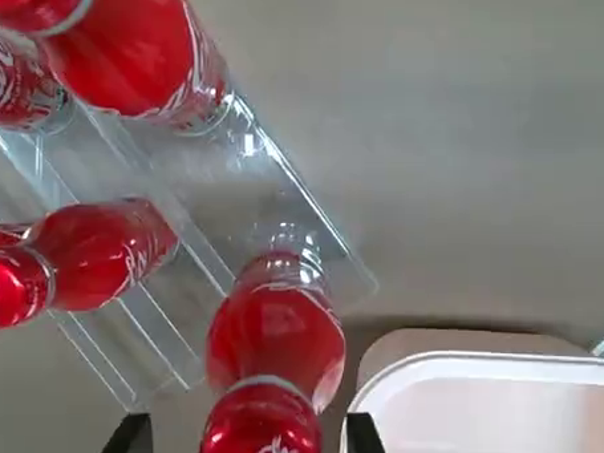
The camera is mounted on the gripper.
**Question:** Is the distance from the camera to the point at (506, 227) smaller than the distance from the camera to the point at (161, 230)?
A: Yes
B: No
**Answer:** B

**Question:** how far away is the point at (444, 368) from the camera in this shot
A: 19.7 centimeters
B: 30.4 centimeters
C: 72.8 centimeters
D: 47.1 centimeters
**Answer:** B

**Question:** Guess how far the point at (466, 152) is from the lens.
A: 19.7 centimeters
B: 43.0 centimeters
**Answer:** B

